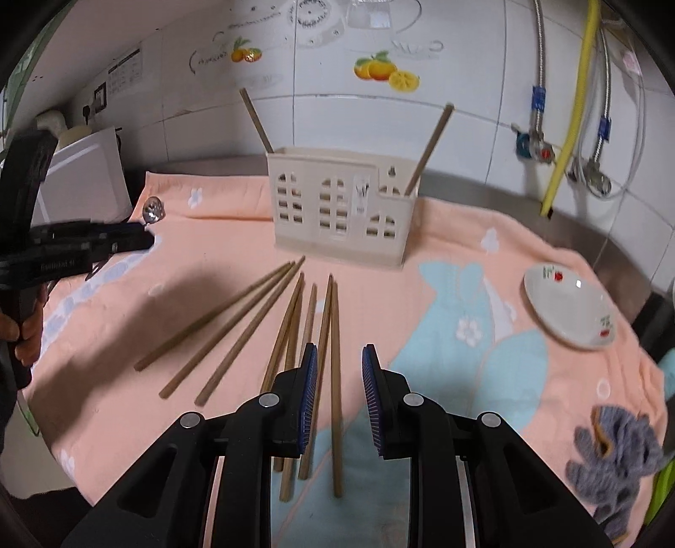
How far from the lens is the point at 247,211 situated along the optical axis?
1.418 feet

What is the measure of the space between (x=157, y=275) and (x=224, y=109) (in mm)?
325

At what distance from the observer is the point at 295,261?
1.168ft

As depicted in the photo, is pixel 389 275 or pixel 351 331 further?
pixel 389 275

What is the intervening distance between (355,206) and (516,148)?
0.293 m

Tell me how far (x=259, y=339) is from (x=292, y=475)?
13.8cm

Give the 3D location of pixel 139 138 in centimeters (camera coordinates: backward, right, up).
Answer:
(-43.2, -49.6, 37.3)

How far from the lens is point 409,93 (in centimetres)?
30.1

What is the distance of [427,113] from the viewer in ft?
1.029

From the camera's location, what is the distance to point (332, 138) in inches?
14.89

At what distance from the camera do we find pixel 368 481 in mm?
151

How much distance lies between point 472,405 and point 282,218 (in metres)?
0.323

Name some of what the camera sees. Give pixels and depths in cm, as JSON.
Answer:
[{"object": "cream utensil caddy", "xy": [341, 215], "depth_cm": 31.5}]

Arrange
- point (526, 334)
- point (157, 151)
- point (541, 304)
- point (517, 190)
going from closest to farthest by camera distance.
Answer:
point (526, 334) → point (541, 304) → point (517, 190) → point (157, 151)

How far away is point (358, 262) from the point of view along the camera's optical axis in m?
0.354

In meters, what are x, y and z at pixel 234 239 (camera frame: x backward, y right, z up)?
(-0.398, -0.167, 0.077)

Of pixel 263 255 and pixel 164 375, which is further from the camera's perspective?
pixel 263 255

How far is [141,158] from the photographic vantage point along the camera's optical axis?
0.469 metres
